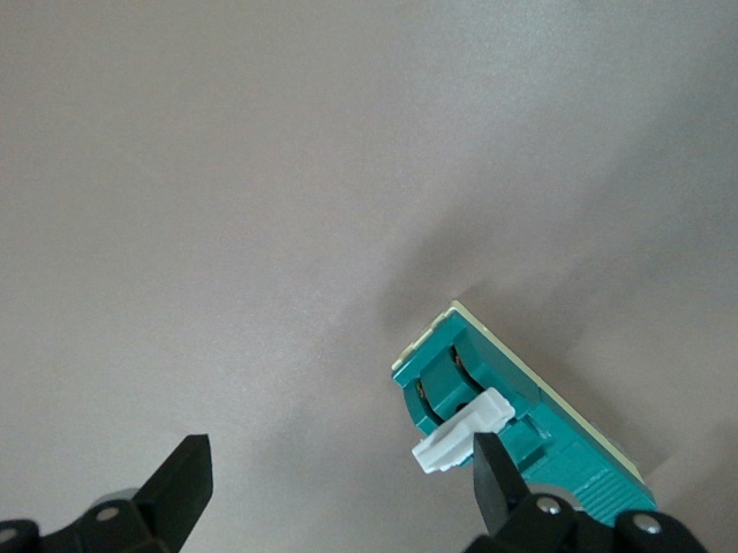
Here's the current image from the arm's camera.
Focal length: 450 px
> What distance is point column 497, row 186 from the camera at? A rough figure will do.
Approx. 21 centimetres.
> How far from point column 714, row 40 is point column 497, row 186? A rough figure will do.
Approx. 10 centimetres.
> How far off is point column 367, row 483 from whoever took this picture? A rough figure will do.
Approx. 25 centimetres.
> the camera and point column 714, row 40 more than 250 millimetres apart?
No.
